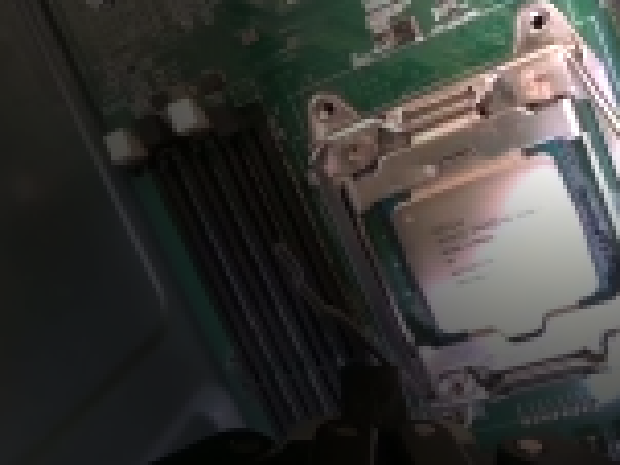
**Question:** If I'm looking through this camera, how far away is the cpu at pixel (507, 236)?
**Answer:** Around 15.2 centimeters.

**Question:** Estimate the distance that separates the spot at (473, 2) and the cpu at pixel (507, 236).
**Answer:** Around 5.7 centimeters.

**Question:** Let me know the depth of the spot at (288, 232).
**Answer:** Around 17.3 centimeters.

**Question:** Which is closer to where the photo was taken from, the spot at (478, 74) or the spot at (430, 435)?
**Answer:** The spot at (430, 435).

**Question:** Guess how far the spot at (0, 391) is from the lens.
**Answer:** Around 12.7 centimeters.

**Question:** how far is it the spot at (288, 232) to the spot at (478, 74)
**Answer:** Around 6.6 centimeters.

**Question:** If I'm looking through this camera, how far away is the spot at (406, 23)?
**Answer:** Around 14.8 centimeters.

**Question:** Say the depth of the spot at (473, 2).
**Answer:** Around 14.3 centimeters.

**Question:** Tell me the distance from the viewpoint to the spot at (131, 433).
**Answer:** Around 15.8 centimeters.

